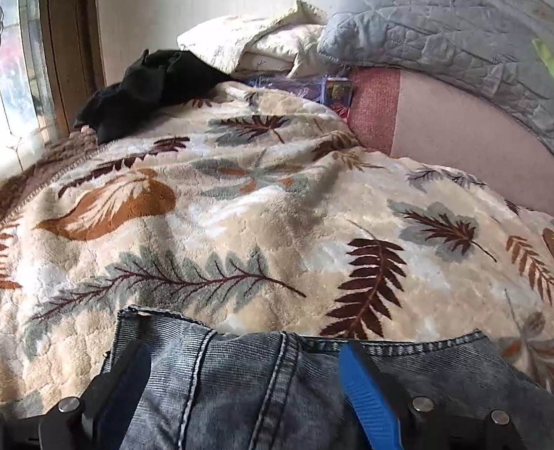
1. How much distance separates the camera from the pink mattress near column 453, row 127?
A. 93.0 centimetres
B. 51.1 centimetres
B. 51.1 centimetres
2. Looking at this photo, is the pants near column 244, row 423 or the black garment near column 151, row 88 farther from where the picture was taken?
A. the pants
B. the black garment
B. the black garment
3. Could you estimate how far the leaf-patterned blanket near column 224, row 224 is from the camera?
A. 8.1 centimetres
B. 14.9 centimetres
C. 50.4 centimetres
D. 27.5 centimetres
D. 27.5 centimetres
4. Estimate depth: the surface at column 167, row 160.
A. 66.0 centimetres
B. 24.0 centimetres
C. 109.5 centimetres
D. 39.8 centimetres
D. 39.8 centimetres
